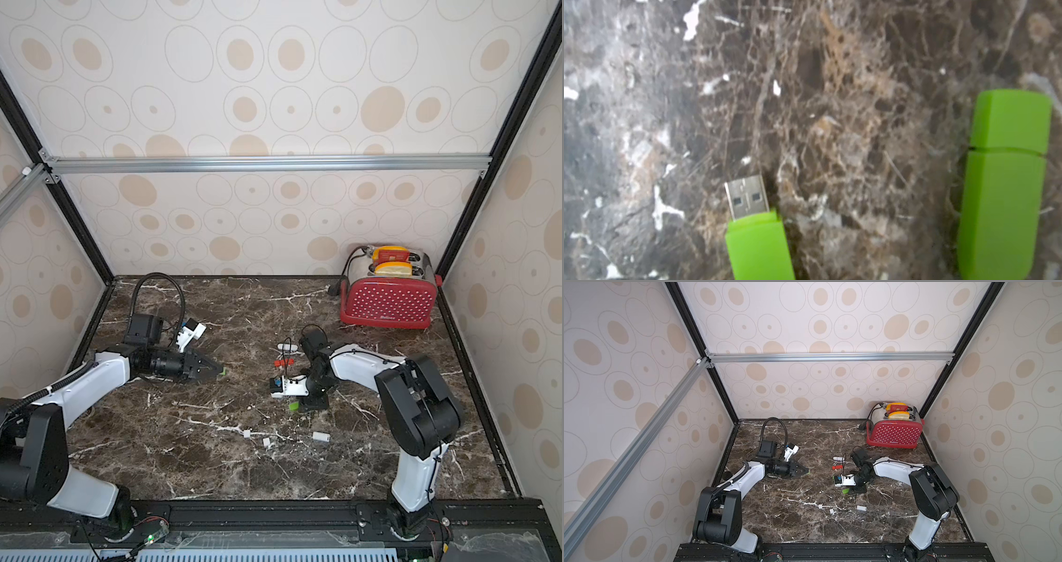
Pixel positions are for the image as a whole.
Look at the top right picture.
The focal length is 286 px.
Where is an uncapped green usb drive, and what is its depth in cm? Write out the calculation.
Location: (763, 272)
Endpoints: (733, 274), (791, 261)
Size in the image = sqrt((791 - 733)**2 + (274 - 261)**2) = 59 px
Real size ~ 1.8 cm
Depth = focal length * real size / size in the image = 286 * 1.8 / 59 = 8.7 cm
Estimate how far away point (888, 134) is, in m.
0.09
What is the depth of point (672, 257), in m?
0.10
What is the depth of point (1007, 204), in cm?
8.6
